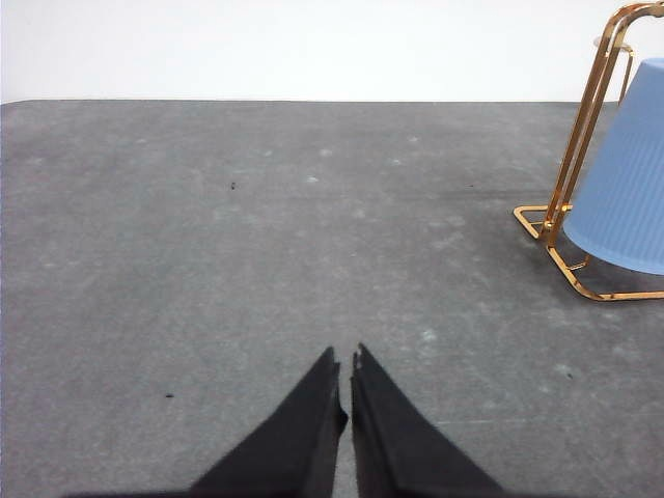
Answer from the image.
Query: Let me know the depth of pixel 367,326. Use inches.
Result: I'd estimate 11.7 inches.
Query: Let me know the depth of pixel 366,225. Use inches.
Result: I'd estimate 15.8 inches.
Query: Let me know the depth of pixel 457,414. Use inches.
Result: I'd estimate 9.6 inches.
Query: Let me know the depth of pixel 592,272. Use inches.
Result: I'd estimate 13.8 inches.
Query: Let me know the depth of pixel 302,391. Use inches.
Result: I'd estimate 3.9 inches.
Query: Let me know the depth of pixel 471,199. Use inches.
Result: I'd estimate 17.6 inches.
